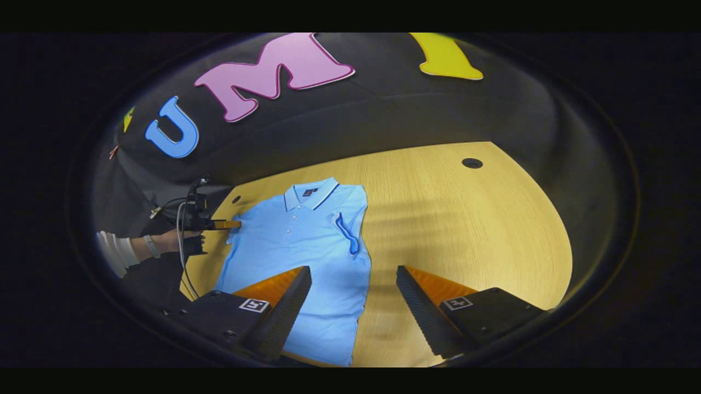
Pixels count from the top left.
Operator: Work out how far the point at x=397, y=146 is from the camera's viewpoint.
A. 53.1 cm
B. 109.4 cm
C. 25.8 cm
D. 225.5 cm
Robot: A
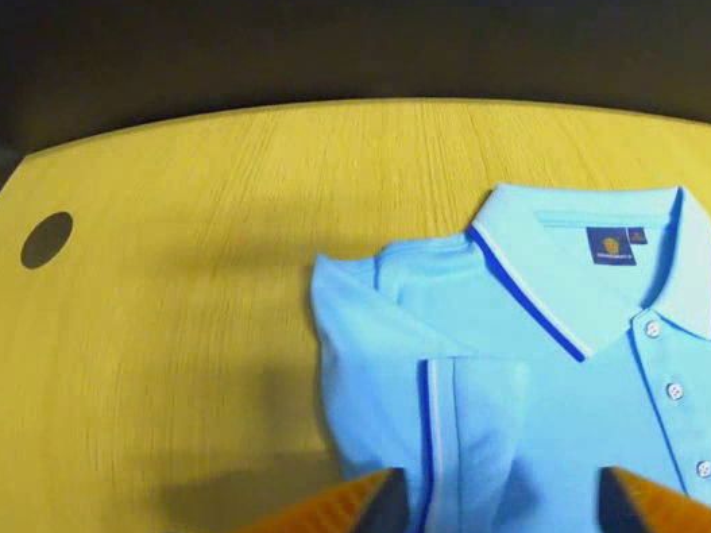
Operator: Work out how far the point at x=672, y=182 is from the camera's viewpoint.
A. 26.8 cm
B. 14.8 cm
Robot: A
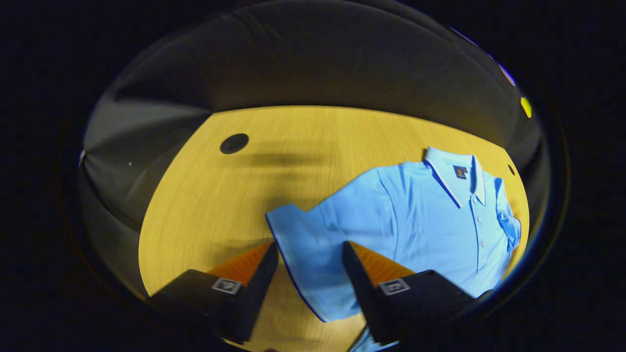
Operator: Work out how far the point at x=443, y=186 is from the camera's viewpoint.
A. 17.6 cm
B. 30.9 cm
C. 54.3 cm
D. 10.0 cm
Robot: A
